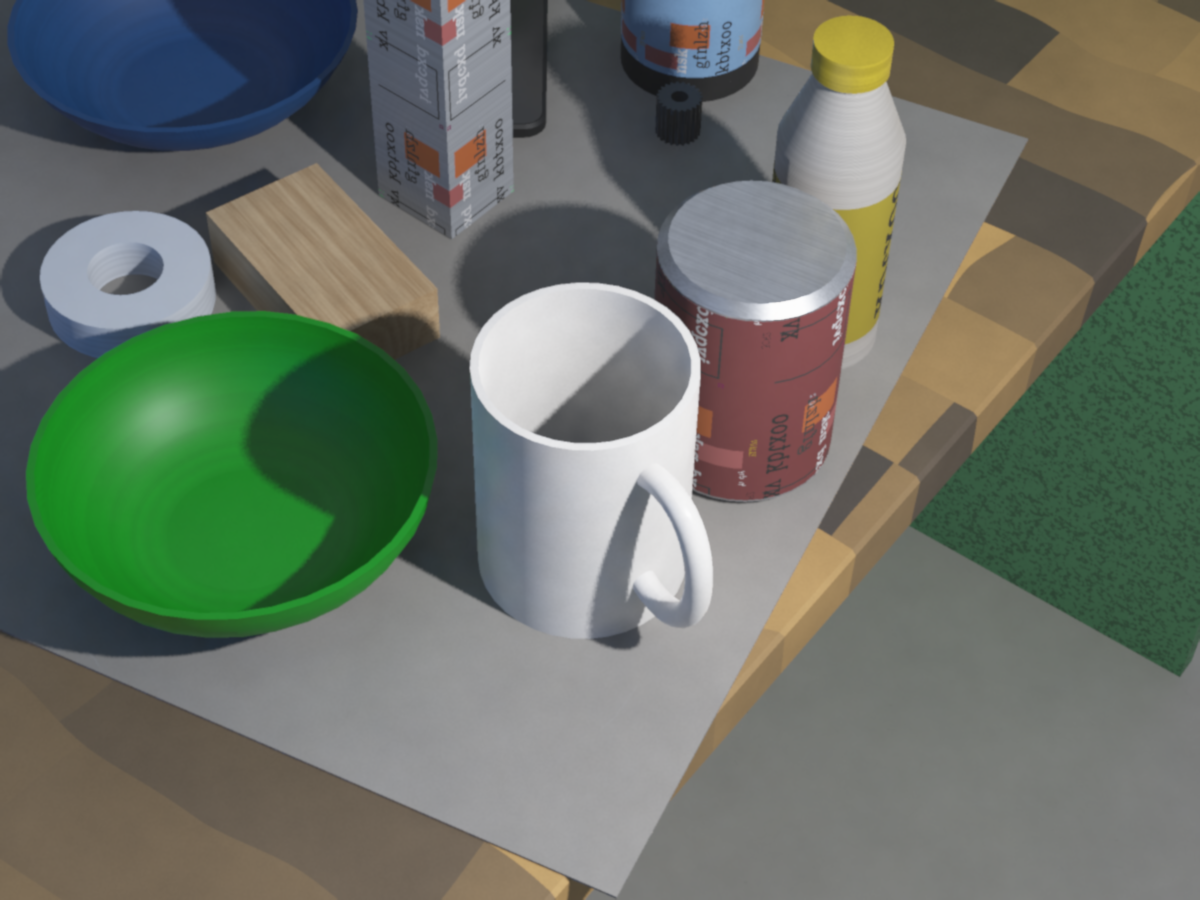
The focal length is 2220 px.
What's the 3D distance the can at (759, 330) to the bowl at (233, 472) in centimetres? 22.4 centimeters
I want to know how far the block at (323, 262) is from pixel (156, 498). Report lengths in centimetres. 12.6 centimeters
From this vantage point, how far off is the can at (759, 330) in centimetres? 80.1 centimeters
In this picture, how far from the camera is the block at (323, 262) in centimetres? 92.4 centimeters
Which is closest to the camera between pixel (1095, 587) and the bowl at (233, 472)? The bowl at (233, 472)
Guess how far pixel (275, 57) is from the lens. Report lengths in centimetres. 104.9 centimeters
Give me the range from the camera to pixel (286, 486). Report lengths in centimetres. 87.6 centimeters
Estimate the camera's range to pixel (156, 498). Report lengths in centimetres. 87.0 centimeters
